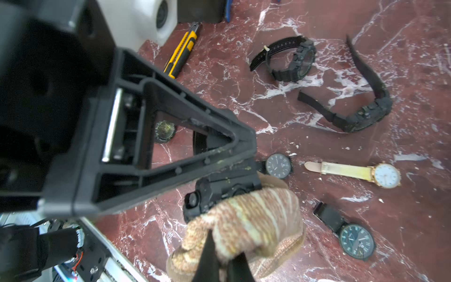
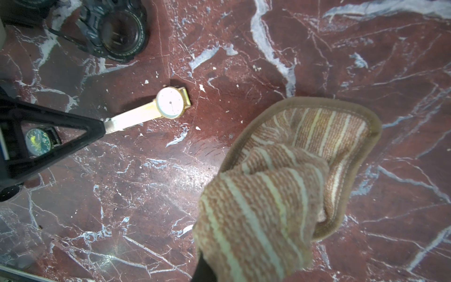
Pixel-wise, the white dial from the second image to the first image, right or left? right
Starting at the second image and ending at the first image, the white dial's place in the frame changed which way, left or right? right
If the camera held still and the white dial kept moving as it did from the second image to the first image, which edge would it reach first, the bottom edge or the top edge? the bottom edge
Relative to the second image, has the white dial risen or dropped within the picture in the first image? dropped
